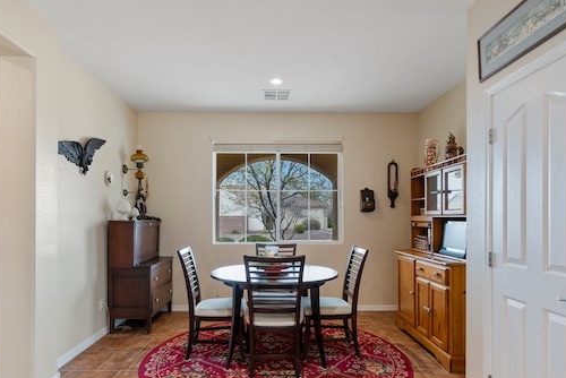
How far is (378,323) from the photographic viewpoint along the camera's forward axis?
434 cm

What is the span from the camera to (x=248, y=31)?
284 centimetres

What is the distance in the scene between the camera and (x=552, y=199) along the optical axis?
1787 millimetres

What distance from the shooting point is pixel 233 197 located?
16.6 feet

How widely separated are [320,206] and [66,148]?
10.4 feet

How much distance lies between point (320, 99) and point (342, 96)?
256 millimetres

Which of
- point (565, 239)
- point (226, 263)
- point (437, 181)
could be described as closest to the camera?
point (565, 239)

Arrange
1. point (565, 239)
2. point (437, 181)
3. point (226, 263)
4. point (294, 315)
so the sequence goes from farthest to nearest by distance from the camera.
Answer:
point (226, 263), point (437, 181), point (294, 315), point (565, 239)

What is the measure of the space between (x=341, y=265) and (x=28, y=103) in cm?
387

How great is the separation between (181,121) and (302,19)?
9.06 ft

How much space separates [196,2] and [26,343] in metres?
2.55

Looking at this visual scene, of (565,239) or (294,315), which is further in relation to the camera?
(294,315)

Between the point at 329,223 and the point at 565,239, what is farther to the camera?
the point at 329,223

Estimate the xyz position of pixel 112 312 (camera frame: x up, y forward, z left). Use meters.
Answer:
(-1.35, 3.87, 1.85)

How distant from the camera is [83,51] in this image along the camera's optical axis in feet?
10.4

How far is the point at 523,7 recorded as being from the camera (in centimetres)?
202

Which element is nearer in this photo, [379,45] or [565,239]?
[565,239]

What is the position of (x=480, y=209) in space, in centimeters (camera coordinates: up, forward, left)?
(-14, 239, -127)

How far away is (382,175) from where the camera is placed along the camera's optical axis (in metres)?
5.05

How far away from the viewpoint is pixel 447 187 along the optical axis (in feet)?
11.9

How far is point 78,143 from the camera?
3370mm

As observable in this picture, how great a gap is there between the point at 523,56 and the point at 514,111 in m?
0.29

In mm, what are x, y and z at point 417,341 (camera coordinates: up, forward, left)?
(-1535, 3657, -1348)
